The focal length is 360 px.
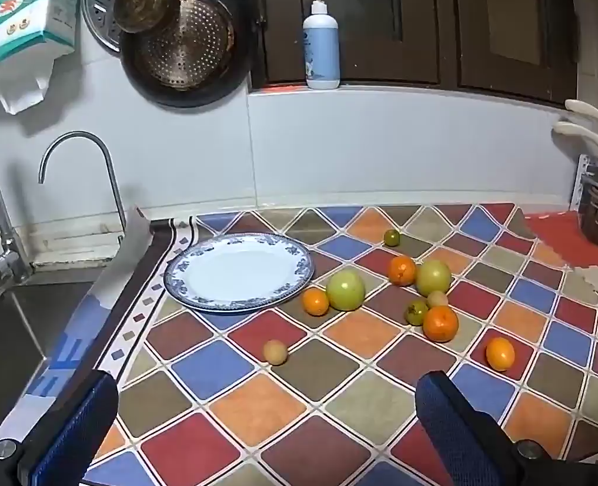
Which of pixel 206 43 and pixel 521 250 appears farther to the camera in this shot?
pixel 521 250

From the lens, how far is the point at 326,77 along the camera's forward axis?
1.863 ft

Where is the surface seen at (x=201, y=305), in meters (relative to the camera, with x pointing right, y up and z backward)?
(-0.121, -0.078, -0.437)

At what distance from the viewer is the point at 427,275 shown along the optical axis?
0.44m

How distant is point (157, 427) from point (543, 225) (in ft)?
2.54

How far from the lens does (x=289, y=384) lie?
13.16 inches

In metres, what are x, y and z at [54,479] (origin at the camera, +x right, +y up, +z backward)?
(-0.054, -0.052, -0.054)

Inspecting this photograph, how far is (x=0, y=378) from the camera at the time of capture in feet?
1.11

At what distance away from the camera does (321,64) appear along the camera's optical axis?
55.5 cm

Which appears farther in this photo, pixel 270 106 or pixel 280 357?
pixel 270 106

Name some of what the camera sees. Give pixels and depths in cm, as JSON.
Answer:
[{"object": "lone orange", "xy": [500, 354], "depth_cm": 32.2}, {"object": "pump bottle", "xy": [321, 42], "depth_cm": 53.5}, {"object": "small orange", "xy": [316, 301], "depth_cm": 42.3}, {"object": "small yellowish fruit", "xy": [275, 352], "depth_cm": 35.3}]

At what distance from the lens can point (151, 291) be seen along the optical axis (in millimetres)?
488

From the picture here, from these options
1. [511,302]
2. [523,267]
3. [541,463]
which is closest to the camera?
[541,463]

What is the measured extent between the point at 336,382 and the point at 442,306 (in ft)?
0.49

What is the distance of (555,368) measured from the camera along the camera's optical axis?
12.52 inches

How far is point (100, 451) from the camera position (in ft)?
0.82

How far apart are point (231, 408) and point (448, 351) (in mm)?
239

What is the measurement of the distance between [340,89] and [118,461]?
1.993 feet
